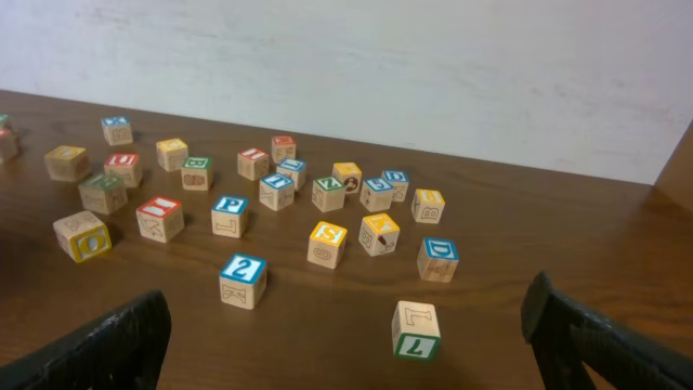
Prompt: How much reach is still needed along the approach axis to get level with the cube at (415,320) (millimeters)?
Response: Approx. 132 millimeters.

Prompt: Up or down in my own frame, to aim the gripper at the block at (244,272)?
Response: Down.

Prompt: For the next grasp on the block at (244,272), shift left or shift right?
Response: Left.

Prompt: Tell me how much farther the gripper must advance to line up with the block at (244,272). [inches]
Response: Approx. 6.3 inches.

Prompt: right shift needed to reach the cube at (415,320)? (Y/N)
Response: Y.

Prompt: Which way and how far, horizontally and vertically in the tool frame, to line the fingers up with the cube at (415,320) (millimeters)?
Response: 54 millimeters to the right, 128 millimeters down.

